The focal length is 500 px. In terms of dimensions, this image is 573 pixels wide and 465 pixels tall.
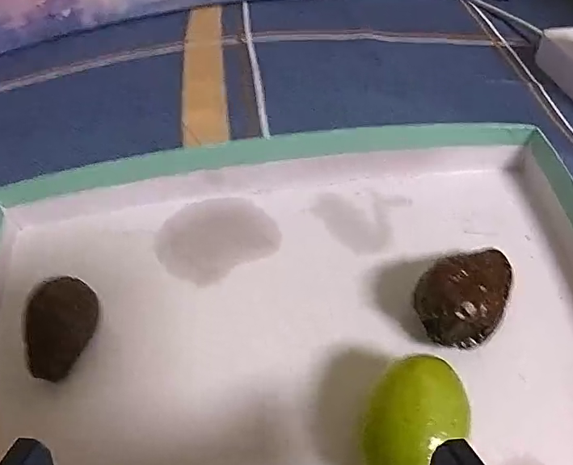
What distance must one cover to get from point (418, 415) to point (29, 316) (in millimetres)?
153

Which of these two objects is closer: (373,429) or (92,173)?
(373,429)

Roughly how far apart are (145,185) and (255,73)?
11.7cm

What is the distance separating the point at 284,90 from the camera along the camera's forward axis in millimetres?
298

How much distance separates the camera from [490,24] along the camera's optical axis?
369 mm

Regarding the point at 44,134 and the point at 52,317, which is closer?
the point at 52,317

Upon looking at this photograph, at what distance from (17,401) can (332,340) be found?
0.460 ft

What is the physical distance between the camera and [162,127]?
0.281 m

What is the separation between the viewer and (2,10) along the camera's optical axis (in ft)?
1.169

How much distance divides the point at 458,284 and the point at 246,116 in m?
0.160

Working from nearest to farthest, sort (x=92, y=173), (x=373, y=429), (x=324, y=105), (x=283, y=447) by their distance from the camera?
(x=373, y=429) < (x=283, y=447) < (x=92, y=173) < (x=324, y=105)

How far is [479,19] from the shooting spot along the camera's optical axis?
1.226 feet

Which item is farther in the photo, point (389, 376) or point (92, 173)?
point (92, 173)

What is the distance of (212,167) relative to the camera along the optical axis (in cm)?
24.0

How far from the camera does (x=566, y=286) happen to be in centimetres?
21.3

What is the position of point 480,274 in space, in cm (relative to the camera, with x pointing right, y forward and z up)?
(7.6, 18.4, -1.4)

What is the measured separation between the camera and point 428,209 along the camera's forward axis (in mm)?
242

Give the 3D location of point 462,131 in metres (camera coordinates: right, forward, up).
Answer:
(0.091, 0.241, 0.054)

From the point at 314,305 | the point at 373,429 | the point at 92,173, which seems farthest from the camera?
the point at 92,173

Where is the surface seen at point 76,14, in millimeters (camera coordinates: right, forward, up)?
(-174, 373, 196)

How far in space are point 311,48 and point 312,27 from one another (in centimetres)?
3.5

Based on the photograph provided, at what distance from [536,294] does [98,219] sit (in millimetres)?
219

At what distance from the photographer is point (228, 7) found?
0.387 meters
